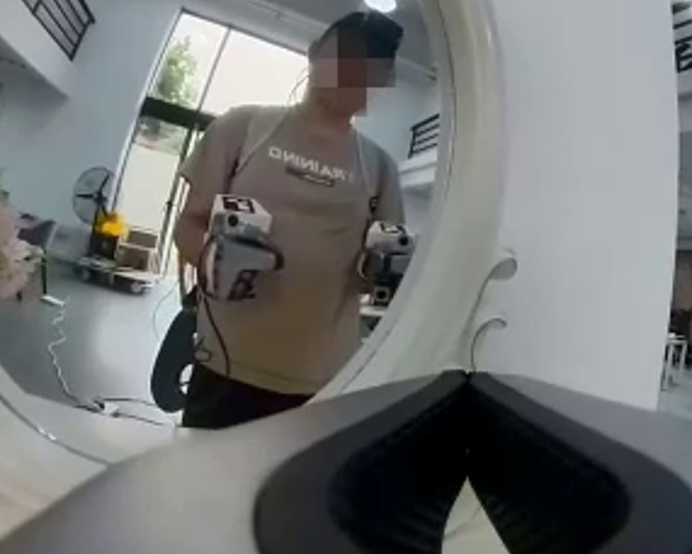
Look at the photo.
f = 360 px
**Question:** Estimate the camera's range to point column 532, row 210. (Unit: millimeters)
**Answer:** It's 401 millimeters away.

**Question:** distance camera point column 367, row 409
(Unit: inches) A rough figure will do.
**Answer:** 4 inches or so.

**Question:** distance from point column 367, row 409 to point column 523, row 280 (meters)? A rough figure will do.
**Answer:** Close to 0.38 meters.

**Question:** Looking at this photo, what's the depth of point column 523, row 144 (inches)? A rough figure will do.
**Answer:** I'd estimate 15 inches.

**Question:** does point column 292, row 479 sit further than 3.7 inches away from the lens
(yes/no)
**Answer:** no

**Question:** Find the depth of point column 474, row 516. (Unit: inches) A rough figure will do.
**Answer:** Point column 474, row 516 sits about 15 inches away.

